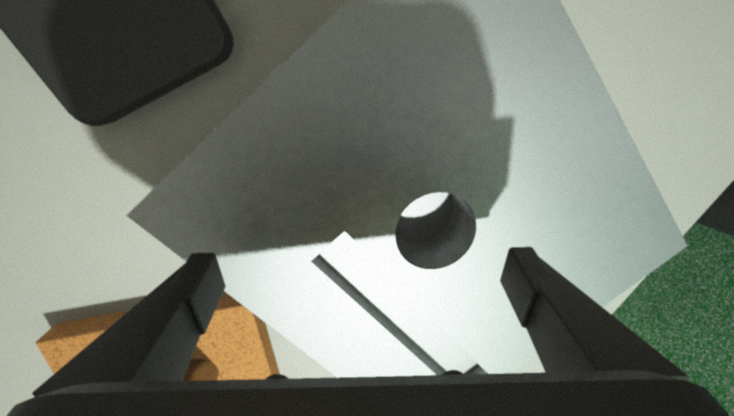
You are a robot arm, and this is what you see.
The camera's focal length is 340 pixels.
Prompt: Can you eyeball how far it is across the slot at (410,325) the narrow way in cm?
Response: Approximately 2.0 cm

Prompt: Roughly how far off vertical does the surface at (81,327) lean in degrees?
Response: Approximately 0°

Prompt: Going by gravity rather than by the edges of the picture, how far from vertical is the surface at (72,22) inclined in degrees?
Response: Approximately 90°

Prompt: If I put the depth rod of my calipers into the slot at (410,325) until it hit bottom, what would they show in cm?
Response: Approximately 1.0 cm

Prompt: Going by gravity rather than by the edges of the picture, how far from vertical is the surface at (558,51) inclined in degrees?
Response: Approximately 90°

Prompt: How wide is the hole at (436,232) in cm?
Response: Approximately 3.7 cm

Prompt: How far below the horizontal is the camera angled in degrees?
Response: Approximately 69°

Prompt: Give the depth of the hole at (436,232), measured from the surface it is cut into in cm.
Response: Approximately 2.9 cm

